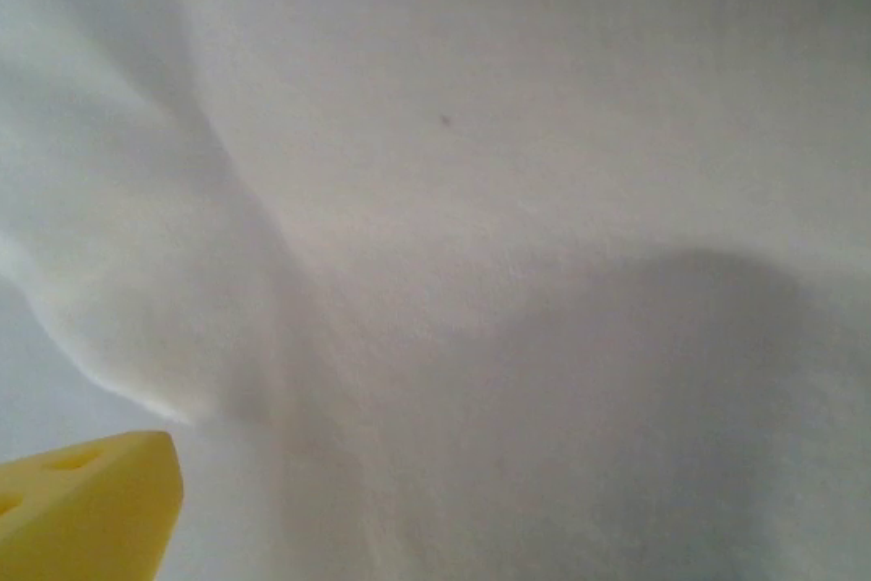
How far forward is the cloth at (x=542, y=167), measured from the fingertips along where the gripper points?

Still 8.4 cm.

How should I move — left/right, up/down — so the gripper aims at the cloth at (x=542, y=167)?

It needs 1.3 cm right and 1.0 cm up.

